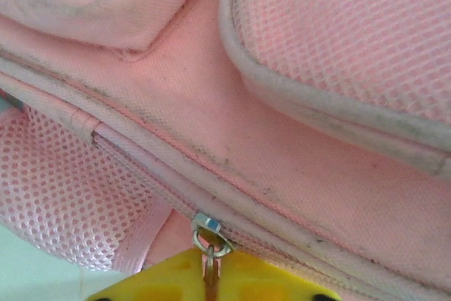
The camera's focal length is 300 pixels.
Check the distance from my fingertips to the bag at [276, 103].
~2.1 in.
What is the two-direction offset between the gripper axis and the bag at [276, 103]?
0.6 in to the right, 2.0 in up.
